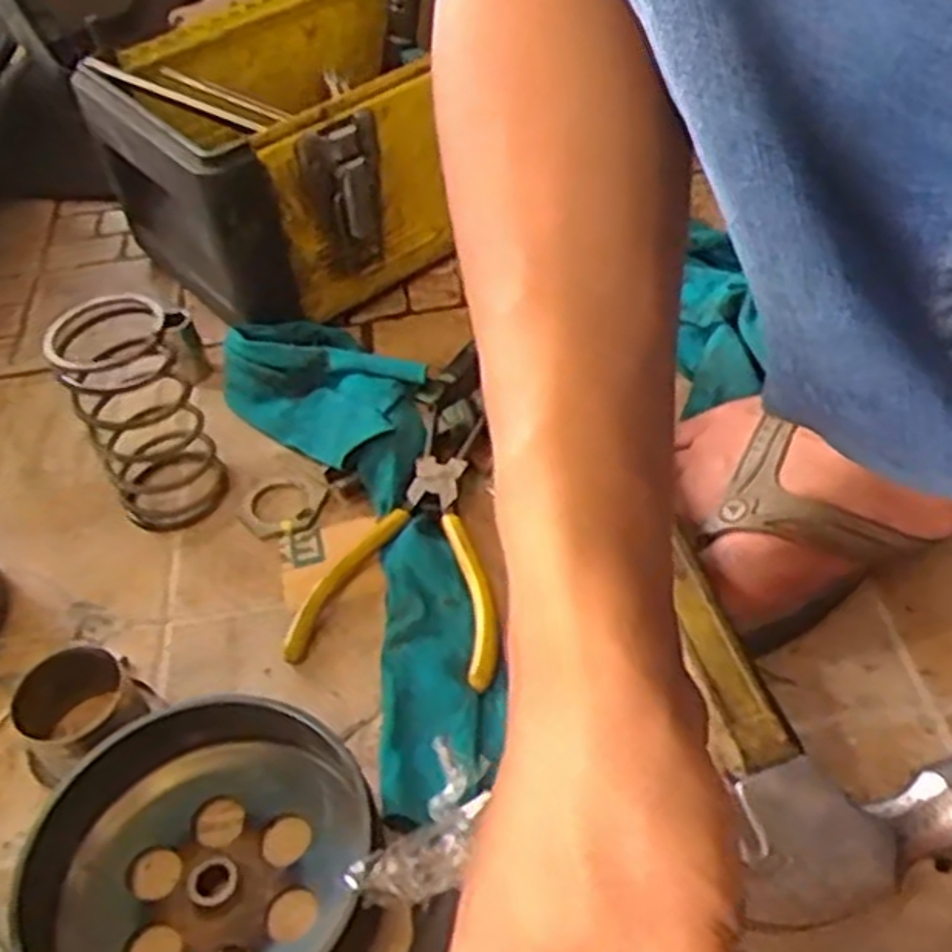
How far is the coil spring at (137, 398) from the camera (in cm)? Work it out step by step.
Opposite edges: (94, 298), (207, 517)
Real size ≈ 11.3 cm
Size in the image = √((207 - 94)² + (517 - 298)²) = 246 px
Focal length ≈ 1000 px
Distance from the camera = focal length × real size / size in the image = 1000 × 11.3 / 246 = 45.9 cm
